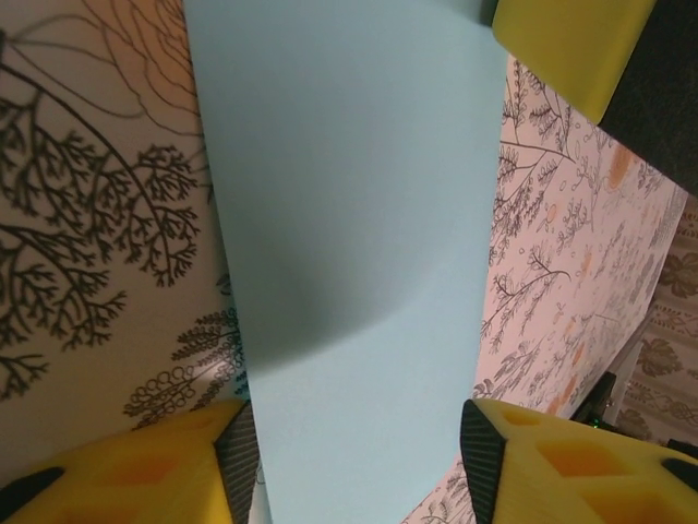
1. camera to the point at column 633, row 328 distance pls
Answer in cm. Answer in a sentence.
The camera is separated from the point at column 633, row 328 by 52.5 centimetres.
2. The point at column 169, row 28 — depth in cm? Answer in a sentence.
From the viewpoint of this photo, the point at column 169, row 28 is 6.1 centimetres away.
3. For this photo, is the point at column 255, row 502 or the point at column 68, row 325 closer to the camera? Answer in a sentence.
Of the point at column 255, row 502 and the point at column 68, row 325, the lower depth value goes to the point at column 68, row 325.
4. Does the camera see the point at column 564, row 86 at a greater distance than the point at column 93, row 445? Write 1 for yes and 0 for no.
1
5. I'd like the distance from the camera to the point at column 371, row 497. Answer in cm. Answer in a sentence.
The z-distance from the camera to the point at column 371, row 497 is 15.4 centimetres.
